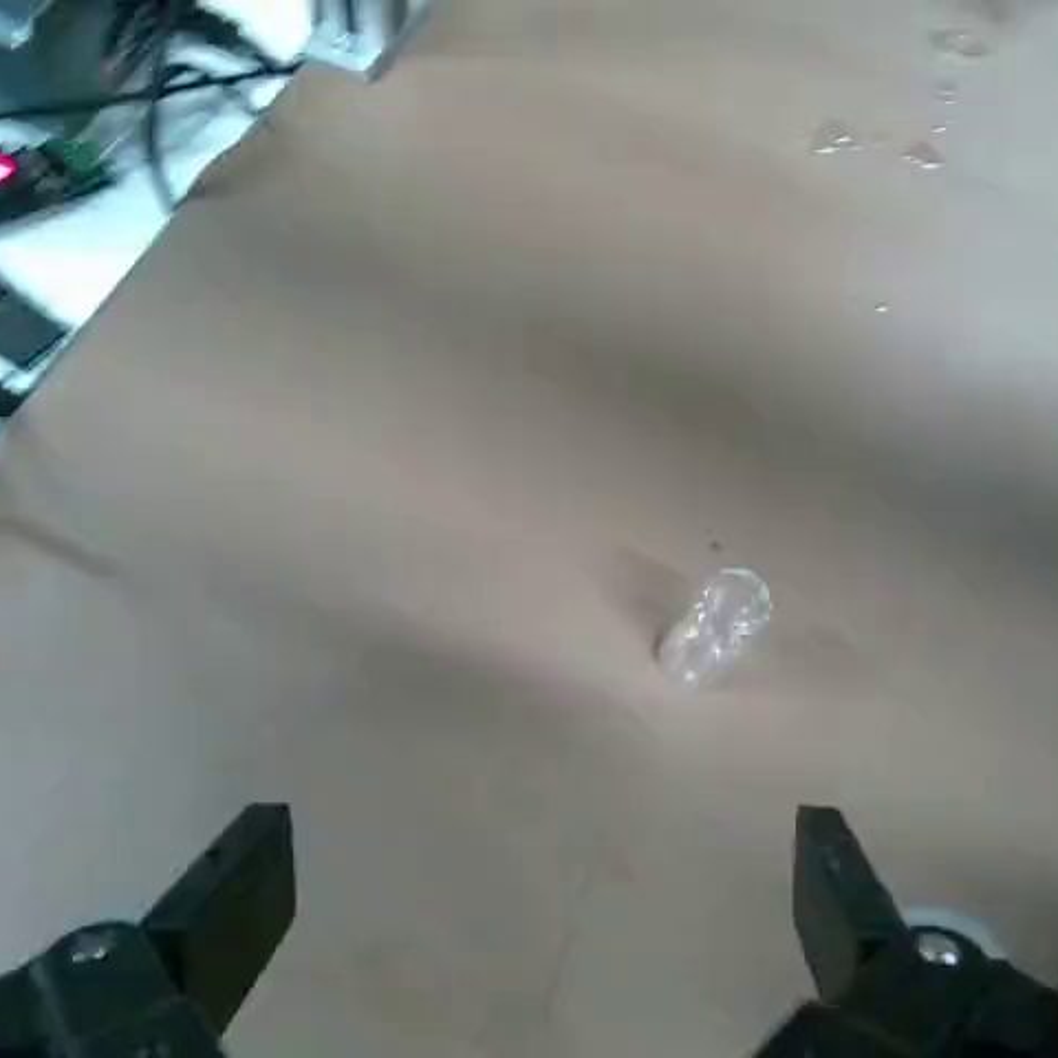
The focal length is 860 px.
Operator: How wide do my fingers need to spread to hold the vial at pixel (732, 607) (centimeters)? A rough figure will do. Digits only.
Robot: 3
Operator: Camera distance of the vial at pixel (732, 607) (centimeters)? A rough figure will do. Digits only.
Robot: 37
